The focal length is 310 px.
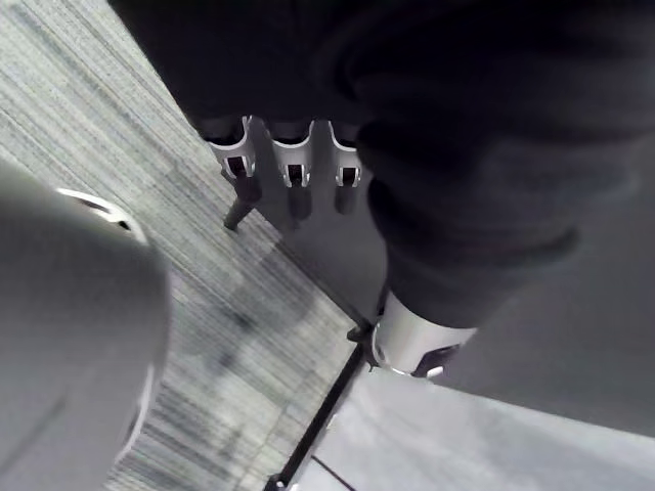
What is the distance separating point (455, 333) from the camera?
19.6 cm

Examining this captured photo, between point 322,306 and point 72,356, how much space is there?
59.2cm

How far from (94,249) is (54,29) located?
59.7 centimetres

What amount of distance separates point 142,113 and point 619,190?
2.082 feet

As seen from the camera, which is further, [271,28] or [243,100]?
[243,100]

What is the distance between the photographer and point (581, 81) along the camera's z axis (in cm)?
6.9

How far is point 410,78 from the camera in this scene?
0.086m

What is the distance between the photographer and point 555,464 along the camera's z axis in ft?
1.129

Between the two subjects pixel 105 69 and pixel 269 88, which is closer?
pixel 269 88

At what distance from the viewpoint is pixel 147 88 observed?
20.92 inches

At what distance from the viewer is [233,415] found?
58.0 centimetres

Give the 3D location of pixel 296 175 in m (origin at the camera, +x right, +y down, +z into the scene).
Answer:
(-0.027, -0.057, 0.217)

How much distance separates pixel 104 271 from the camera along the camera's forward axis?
0.412 ft

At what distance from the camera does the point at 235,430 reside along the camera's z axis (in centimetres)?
58.1

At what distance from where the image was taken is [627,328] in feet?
0.839

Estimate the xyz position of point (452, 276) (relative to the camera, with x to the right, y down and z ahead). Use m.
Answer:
(0.054, 0.009, 0.142)

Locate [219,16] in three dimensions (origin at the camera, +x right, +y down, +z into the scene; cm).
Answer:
(-3.4, -7.0, 9.1)

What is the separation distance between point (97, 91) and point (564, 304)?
69.3 centimetres

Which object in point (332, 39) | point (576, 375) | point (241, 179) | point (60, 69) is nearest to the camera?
point (332, 39)

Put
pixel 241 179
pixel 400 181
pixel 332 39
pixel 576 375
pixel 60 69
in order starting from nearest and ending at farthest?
1. pixel 332 39
2. pixel 400 181
3. pixel 241 179
4. pixel 576 375
5. pixel 60 69

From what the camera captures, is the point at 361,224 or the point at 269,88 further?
the point at 361,224

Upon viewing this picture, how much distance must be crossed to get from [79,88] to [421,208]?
61.8cm

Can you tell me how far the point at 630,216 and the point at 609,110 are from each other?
0.543ft
